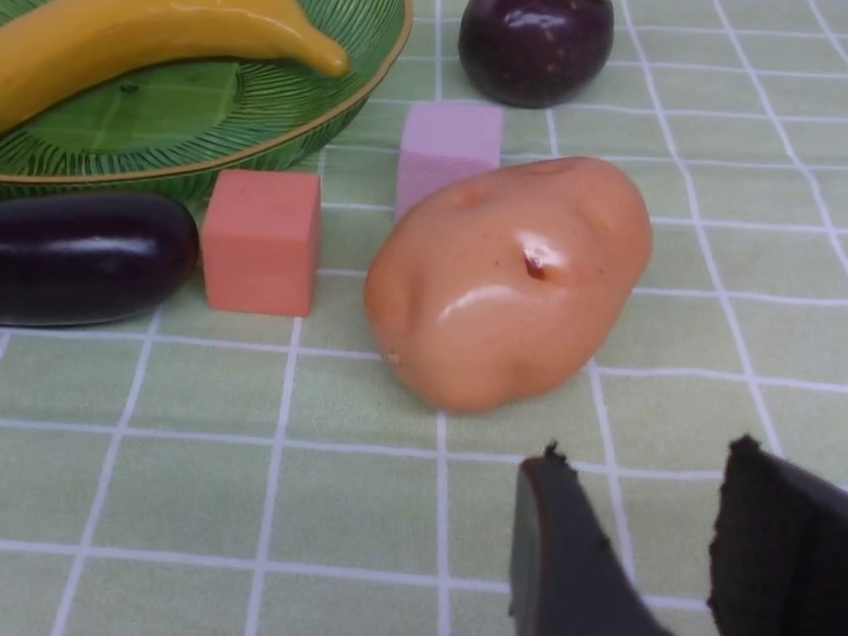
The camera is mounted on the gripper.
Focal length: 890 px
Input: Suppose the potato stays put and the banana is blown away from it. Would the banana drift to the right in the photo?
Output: no
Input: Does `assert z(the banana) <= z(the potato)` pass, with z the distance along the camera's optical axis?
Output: no
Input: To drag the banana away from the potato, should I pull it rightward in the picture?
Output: no
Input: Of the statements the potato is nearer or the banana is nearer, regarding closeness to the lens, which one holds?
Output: the potato is nearer
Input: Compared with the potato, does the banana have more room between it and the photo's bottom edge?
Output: yes
